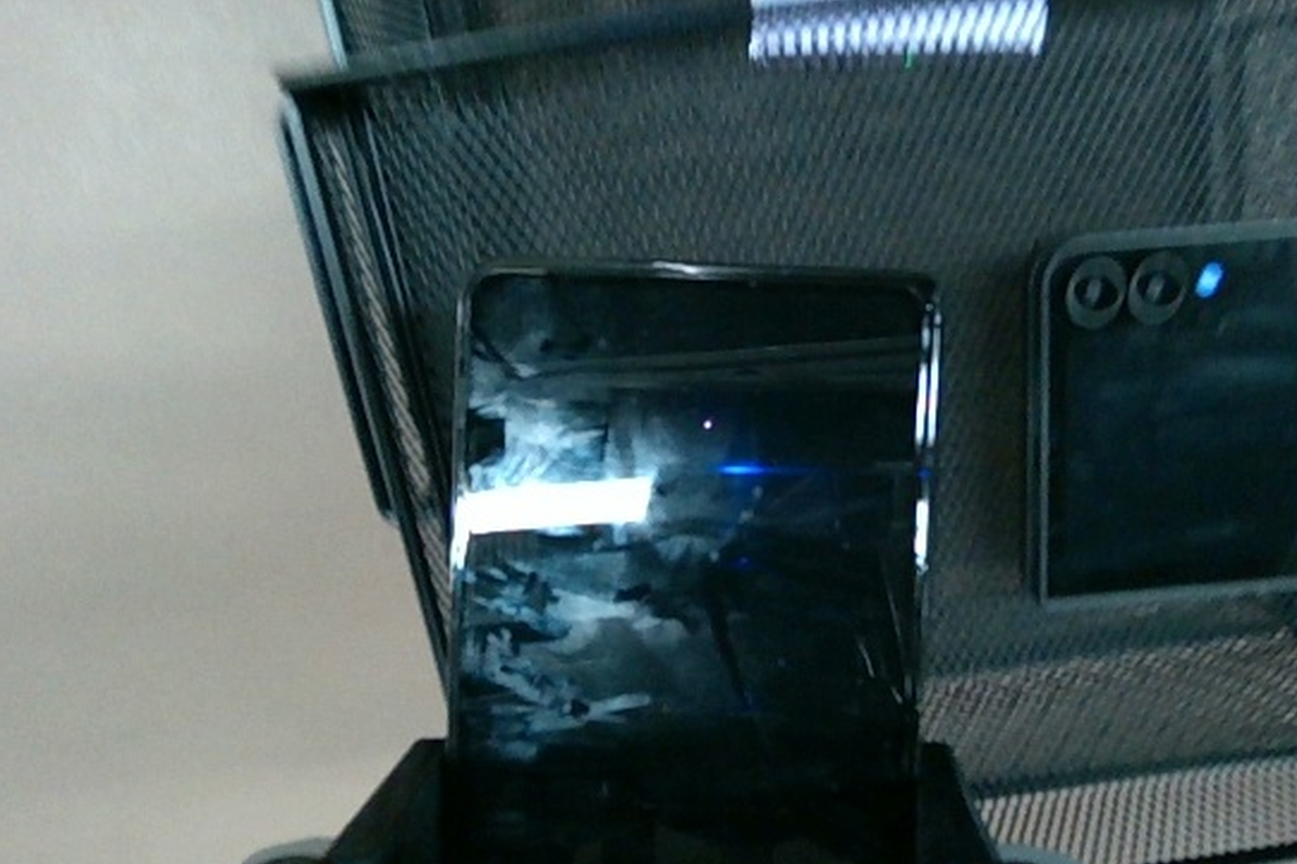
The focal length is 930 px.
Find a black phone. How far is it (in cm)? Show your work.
Location: (1200, 353)
Opposite edges: (1201, 228), (1201, 592)
Apparent size = 592 - 228 = 364 px
Actual size ≈ 8.1 cm
Distance from the camera = focal length × actual size / apparent size = 930 × 8.1 / 364 = 20.7 cm
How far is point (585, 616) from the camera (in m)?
0.139
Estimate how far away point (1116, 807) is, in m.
0.236
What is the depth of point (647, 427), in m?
0.137
